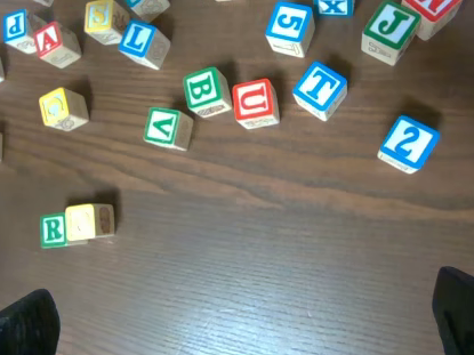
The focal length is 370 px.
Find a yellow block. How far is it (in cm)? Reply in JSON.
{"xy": [101, 8], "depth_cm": 34.4}
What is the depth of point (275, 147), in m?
0.312
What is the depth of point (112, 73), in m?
0.369
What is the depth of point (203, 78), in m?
0.305
